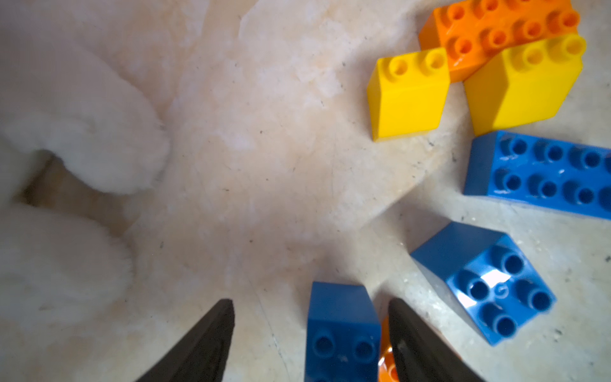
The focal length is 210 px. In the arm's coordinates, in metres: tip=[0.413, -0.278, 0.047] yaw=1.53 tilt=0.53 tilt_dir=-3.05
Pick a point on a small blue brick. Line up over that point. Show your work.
Small blue brick: at (341, 330)
Going straight down, the gripper lands at: (309, 309)
Offset right in the image ~ 0.013 m
Offset up in the image ~ -0.002 m
Image right, in the arm's axes = (cos(yaw), sin(yaw)) = (cos(1.53), sin(1.53)) = (0.041, 0.999)
Image up, in the arm's axes = (-sin(yaw), cos(yaw)) = (-0.999, 0.041)
Move = offset right * image right + offset up * image up = 0.013 * (0.041, 0.999) + (-0.002) * (-0.999, 0.041) = (0.003, 0.013) m
Goal = tip + move = (0.413, -0.278) + (0.003, 0.013) = (0.416, -0.265) m
Distance to move = sqrt(0.003**2 + 0.013**2) = 0.013 m
Lined up before the move (within 0.02 m)? 0.013 < 0.02, so yes
